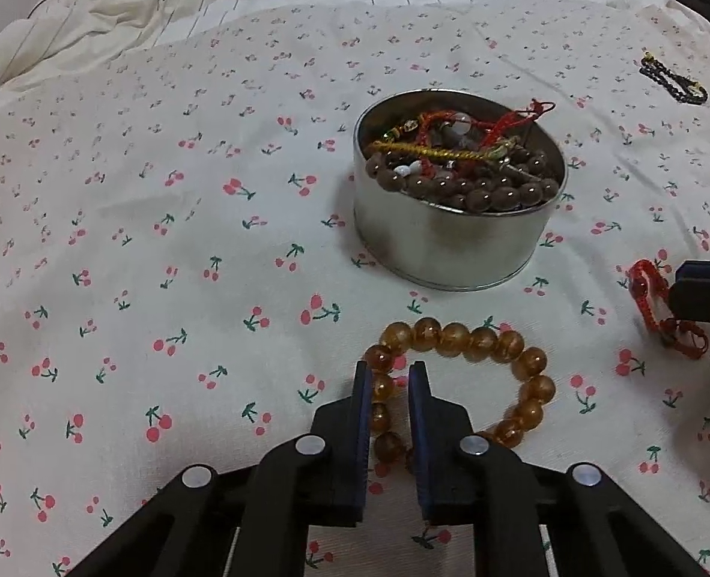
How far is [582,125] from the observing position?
218 mm

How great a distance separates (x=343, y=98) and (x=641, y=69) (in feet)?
1.24

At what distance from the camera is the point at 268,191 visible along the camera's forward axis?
0.626 ft

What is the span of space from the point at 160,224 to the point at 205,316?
0.08 metres

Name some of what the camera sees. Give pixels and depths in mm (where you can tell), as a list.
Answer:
- black bead bracelet (673, 81)
- round metal tin (448, 250): 141 mm
- red bracelet (643, 286)
- amber bead bracelet (472, 337)

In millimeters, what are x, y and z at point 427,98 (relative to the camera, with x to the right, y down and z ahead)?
(37, -101, 176)

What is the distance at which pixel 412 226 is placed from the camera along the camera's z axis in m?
0.14

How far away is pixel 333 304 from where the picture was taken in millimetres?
157

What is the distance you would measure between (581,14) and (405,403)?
61.5 centimetres

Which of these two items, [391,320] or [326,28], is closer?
[391,320]

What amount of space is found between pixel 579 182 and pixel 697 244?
0.09 m

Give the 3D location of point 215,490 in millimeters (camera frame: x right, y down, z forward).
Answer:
(-30, 43, 66)

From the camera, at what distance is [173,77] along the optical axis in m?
0.32

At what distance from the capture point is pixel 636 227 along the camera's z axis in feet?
0.53

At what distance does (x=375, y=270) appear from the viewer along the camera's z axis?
0.17 metres

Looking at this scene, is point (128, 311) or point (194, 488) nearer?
point (194, 488)

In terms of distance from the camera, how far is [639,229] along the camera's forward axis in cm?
16.0

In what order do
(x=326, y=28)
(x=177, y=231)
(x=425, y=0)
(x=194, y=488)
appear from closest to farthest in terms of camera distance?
(x=194, y=488) → (x=177, y=231) → (x=326, y=28) → (x=425, y=0)
